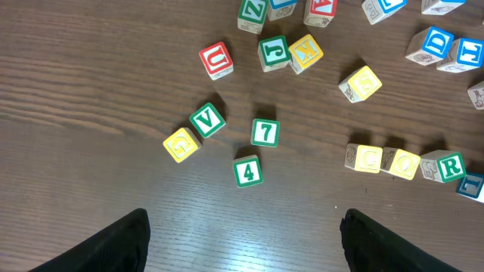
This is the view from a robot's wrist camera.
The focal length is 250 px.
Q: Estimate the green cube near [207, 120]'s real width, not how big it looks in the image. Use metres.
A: 0.031 m, roughly.
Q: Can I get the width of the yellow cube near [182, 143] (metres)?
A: Close to 0.034 m.
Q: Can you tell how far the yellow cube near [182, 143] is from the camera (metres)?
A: Somewhere near 0.280 m.
